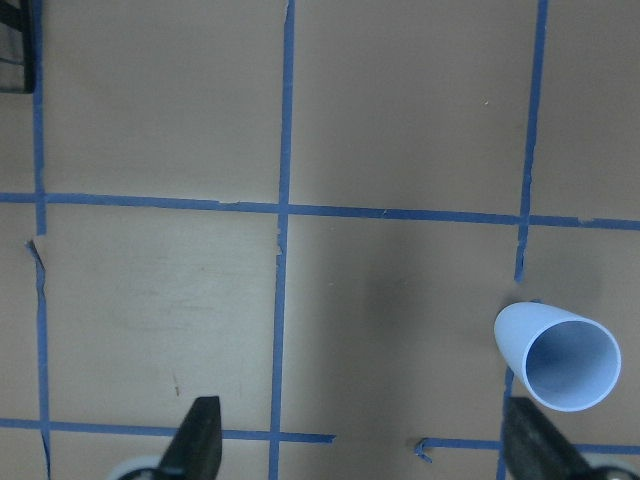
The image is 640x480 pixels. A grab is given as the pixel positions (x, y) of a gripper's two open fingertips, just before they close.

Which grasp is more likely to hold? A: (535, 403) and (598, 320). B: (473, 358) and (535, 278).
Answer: A

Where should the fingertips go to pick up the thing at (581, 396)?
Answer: [[524, 395], [586, 310]]

